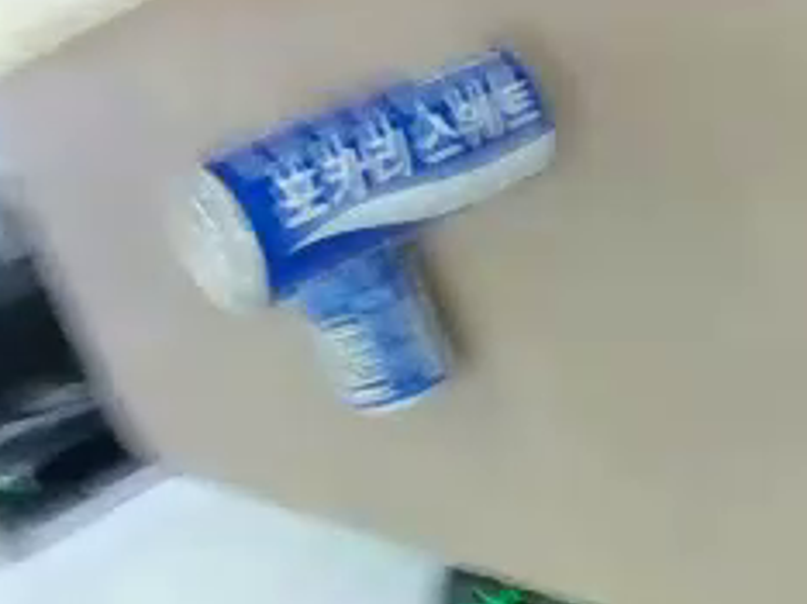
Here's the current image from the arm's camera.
The width across the blue can at (281, 208) works out to 0.045 metres.
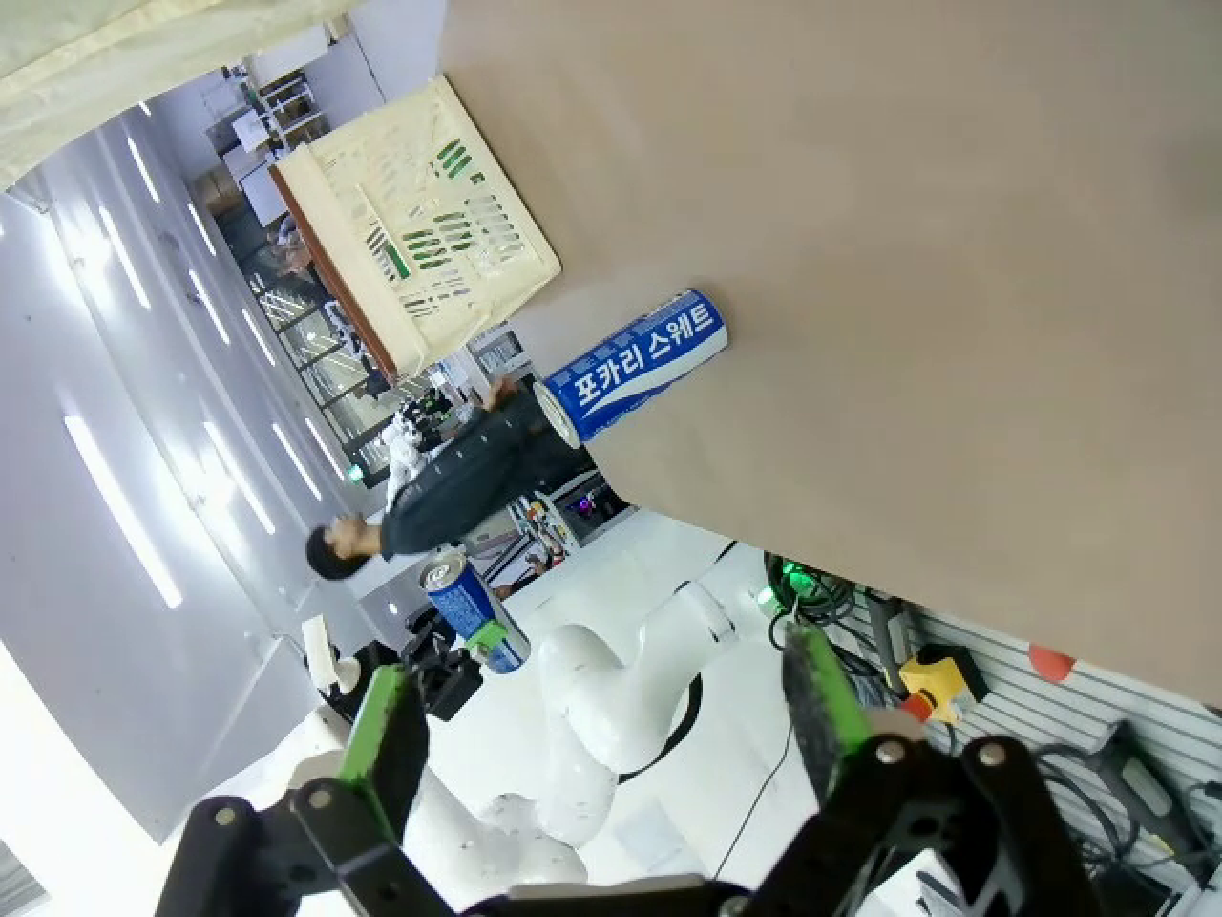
The width across the can at (669, 342) works out to 0.049 metres.
